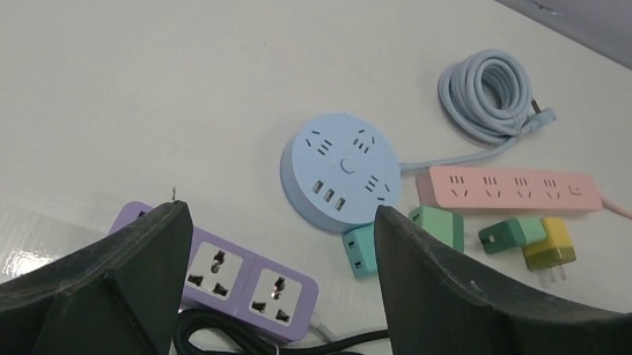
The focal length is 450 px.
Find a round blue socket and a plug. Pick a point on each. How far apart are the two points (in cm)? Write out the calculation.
Round blue socket: pixel (339, 171), depth ≈ 39.8 cm
Plug: pixel (514, 233), depth ≈ 42.3 cm
Offset in the image plane ≈ 17.7 cm
Depth offset = 42.3 - 39.8 = 2.5 cm
Distance = √(offset in the image plane² + depth offset²) = √(17.7² + 2.5²) = 17.9 cm
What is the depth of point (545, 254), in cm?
44.5
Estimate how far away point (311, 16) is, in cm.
50.4
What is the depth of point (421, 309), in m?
0.09
